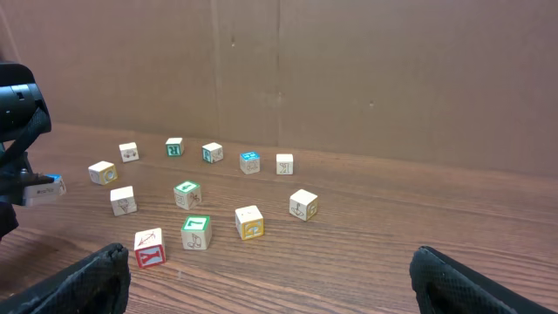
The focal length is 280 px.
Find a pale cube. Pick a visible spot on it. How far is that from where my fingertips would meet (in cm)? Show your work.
Where the fingertips would meet: pixel (275, 259), depth ≈ 9.5 cm
Pale cube: pixel (196, 228), depth ≈ 34.4 cm
Forward = object depth - fingertip depth = 34.4 - 9.5 = 24.9 cm
Right of the fingertips ≈ -9.7 cm
Down from the fingertips ≈ 5.3 cm
Straight-line distance = √(forward² + right² + down²) = √(24.9² + (-9.7)² + 5.3²) = 27.2 cm
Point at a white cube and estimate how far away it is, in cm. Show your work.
Pixel: (302, 206)
Edges: (290, 198), (317, 211)
Size in the image = √((317 - 290)² + (211 - 198)²) = 30 px
Actual size ≈ 4.4 cm
Distance = focal length × actual size / size in the image = 280 × 4.4 / 30 = 41.1 cm
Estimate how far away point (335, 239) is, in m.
0.374
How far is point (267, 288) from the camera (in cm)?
30.4
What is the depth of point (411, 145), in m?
0.574
